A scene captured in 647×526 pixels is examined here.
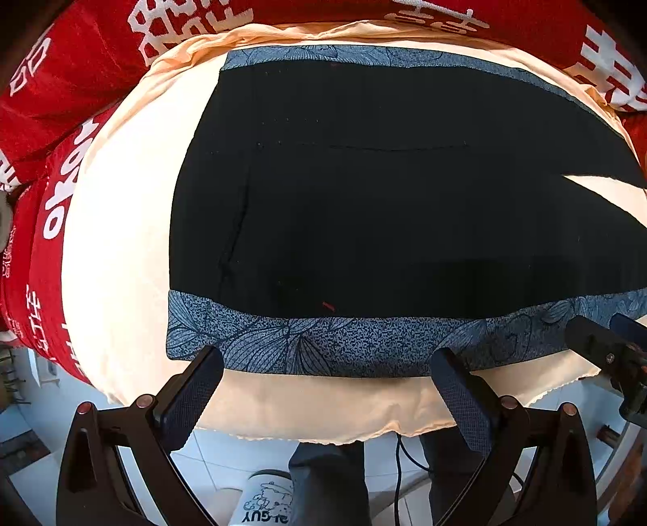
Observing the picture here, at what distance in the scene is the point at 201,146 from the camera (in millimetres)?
209

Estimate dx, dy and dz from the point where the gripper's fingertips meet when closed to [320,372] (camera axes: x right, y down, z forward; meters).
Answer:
(-0.003, 0.041, 0.056)

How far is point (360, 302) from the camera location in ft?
0.63

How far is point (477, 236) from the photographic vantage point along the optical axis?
19.1cm

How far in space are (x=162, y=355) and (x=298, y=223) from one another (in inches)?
7.83

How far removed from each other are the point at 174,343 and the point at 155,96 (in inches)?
14.42

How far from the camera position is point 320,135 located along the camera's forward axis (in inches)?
8.27

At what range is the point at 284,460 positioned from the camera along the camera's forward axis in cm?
71.4

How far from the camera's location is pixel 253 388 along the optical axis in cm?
21.1

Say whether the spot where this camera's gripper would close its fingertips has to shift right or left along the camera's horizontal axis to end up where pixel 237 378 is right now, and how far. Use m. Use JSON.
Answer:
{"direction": "left", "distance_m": 0.082}

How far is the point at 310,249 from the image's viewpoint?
7.69 inches

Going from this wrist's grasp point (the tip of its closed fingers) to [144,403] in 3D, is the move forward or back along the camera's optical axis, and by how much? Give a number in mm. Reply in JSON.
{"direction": "back", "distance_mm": 67}

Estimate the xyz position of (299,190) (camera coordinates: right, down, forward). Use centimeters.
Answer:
(-2.2, -7.1, 20.1)

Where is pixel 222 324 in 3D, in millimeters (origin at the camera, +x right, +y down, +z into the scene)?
(-85, 41, 193)

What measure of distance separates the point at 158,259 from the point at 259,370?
0.15 m

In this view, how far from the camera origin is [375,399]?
21.2 cm

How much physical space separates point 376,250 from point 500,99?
0.917ft

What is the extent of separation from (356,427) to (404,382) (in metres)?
0.07

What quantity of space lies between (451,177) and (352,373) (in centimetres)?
19.6

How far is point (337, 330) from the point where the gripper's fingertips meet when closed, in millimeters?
58

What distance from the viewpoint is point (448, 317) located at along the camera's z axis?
0.604 feet

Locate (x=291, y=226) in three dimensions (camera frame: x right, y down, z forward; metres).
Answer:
(-0.027, -0.039, 0.197)
